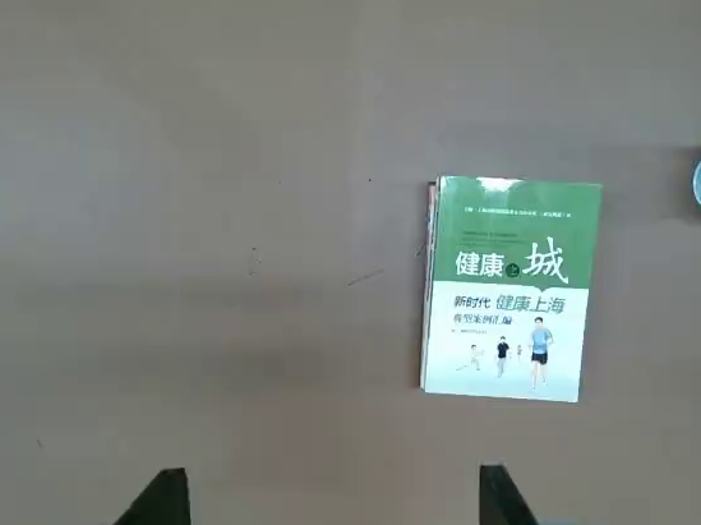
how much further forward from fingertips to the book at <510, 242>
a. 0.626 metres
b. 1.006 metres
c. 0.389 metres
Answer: c
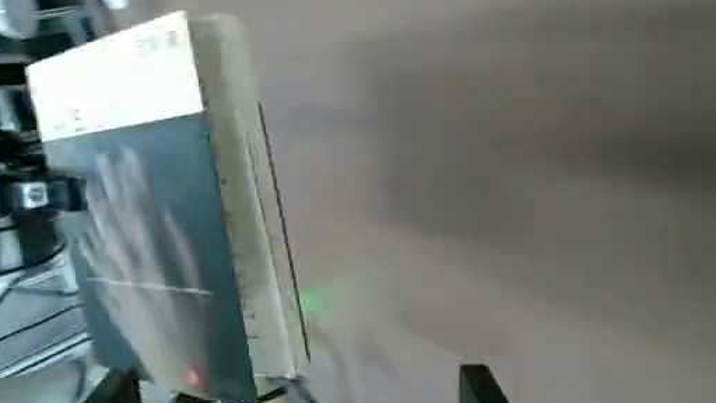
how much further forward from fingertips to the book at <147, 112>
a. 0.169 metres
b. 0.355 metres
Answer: a
